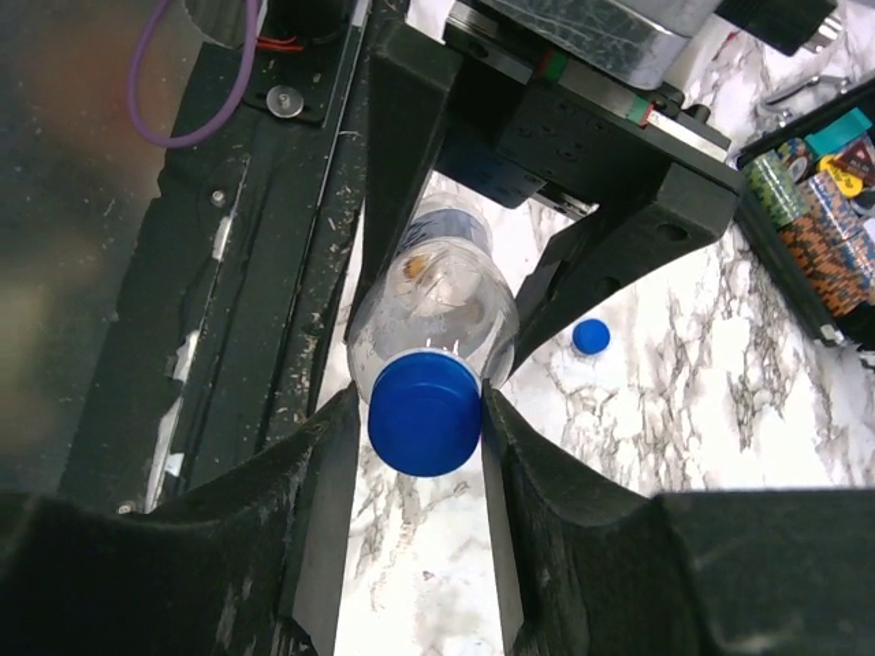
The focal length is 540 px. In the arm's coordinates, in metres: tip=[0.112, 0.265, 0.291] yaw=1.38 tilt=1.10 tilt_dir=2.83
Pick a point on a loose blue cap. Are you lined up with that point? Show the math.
Loose blue cap: at (591, 336)
Going straight down, the gripper lands at: (419, 401)
Offset right in the picture ≈ 0.201 m
Offset up in the picture ≈ 0.078 m
Picture right, in the arm's axes = (cos(yaw), sin(yaw)) = (cos(1.38), sin(1.38)) = (0.190, 0.982)
Picture up, in the arm's axes = (-sin(yaw), cos(yaw)) = (-0.982, 0.190)
Move = offset right × picture right + offset up × picture up = 0.201 × (0.190, 0.982) + 0.078 × (-0.982, 0.190) = (-0.038, 0.212) m
Target = tip + move = (0.112, 0.265) + (-0.038, 0.212) = (0.074, 0.477) m
Distance to move = √((-0.038)² + 0.212²) = 0.215 m
Lined up (within 0.02 m)? 0.215 ≥ 0.02, so no
